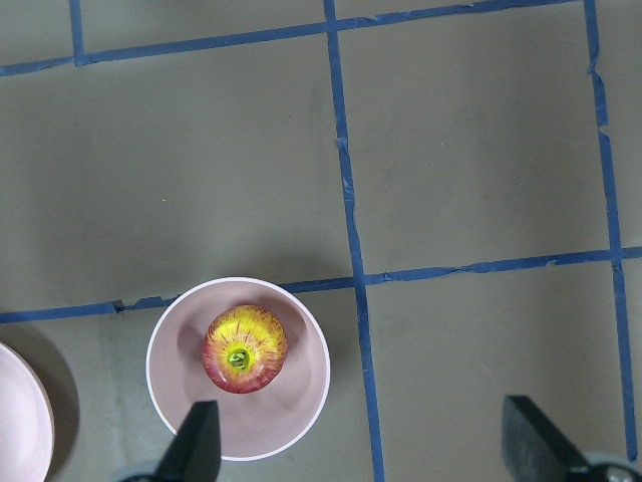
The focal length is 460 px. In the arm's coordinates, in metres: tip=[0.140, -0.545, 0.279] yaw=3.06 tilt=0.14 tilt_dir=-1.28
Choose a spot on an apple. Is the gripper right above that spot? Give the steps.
Apple: at (246, 341)
Where the gripper would land: (353, 313)
Error right in the image ≈ -0.087 m
Error up in the image ≈ -0.013 m
Image right, in the arm's axes = (cos(yaw), sin(yaw)) = (cos(3.06), sin(3.06)) = (-0.997, 0.082)
Image up, in the arm's axes = (-sin(yaw), cos(yaw)) = (-0.082, -0.997)
Move = error right × image right + error up × image up = -0.087 × (-0.997, 0.082) + (-0.013) × (-0.082, -0.997) = (0.088, 0.006) m
Goal = tip + move = (0.140, -0.545) + (0.088, 0.006) = (0.228, -0.539) m
Length of the move = √(0.088² + 0.006²) = 0.088 m
Lined up (within 0.02 m)? 0.088 ≥ 0.02, so no
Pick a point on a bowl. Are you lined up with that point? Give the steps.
Bowl: at (264, 421)
Where the gripper would land: (353, 313)
Error right in the image ≈ -0.082 m
Error up in the image ≈ -0.092 m
Image right, in the arm's axes = (cos(yaw), sin(yaw)) = (cos(3.06), sin(3.06)) = (-0.997, 0.082)
Image up, in the arm's axes = (-sin(yaw), cos(yaw)) = (-0.082, -0.997)
Move = error right × image right + error up × image up = -0.082 × (-0.997, 0.082) + (-0.092) × (-0.082, -0.997) = (0.089, 0.085) m
Goal = tip + move = (0.140, -0.545) + (0.089, 0.085) = (0.229, -0.460) m
Length of the move = √(0.089² + 0.085²) = 0.123 m
Lined up (within 0.02 m)? 0.123 ≥ 0.02, so no
